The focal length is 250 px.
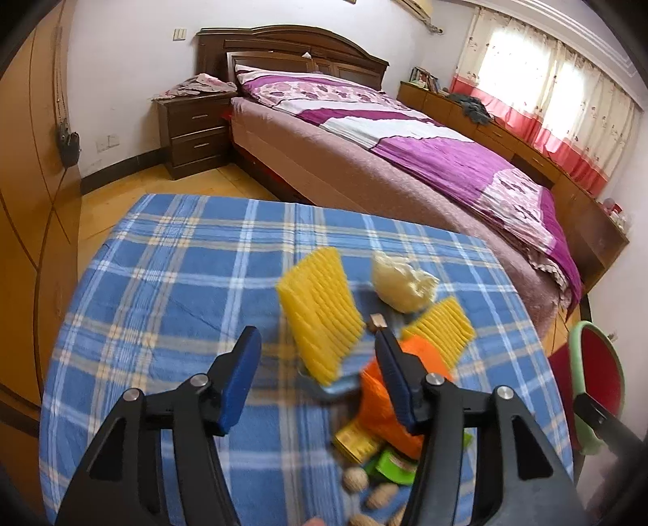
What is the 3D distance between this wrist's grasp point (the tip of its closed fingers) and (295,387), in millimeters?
67

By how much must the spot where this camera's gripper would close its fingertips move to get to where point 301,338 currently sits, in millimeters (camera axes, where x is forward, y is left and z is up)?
(10, 11, -7)

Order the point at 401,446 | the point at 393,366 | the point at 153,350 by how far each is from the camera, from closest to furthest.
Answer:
the point at 393,366 → the point at 401,446 → the point at 153,350

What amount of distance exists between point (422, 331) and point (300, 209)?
0.211m

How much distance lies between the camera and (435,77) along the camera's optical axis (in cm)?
243.3

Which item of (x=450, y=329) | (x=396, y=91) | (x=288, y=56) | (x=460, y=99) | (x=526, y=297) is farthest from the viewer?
(x=396, y=91)

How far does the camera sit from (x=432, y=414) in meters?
0.061

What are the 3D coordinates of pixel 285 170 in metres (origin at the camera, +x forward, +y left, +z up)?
(1.116, 0.170, 0.461)

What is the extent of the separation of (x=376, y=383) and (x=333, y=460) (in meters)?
0.068

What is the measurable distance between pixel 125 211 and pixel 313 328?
4.792 feet

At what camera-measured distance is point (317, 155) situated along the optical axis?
0.932 meters

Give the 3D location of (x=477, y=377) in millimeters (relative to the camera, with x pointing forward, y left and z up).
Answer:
(195, -156, -109)

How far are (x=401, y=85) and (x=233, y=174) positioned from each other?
2723mm

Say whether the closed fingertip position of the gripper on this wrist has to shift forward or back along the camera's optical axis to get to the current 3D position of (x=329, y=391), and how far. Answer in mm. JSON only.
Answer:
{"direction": "forward", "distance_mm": 24}

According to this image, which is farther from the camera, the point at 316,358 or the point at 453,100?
the point at 453,100

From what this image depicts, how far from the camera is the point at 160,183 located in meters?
1.269

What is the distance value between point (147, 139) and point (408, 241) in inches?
70.29

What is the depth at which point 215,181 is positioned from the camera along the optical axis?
1.364 meters

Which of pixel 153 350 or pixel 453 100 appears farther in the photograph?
pixel 453 100

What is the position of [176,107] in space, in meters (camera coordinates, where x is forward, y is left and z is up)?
(1.004, 0.807, 0.896)

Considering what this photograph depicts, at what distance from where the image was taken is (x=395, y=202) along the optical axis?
2.526ft

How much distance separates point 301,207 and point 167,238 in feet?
0.565

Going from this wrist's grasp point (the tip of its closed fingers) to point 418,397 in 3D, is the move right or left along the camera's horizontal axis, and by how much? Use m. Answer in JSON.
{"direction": "right", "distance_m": 0.032}

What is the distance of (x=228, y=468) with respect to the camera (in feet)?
0.376

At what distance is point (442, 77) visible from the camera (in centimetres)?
237.4

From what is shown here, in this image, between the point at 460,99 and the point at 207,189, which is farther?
the point at 460,99

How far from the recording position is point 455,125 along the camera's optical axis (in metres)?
2.334
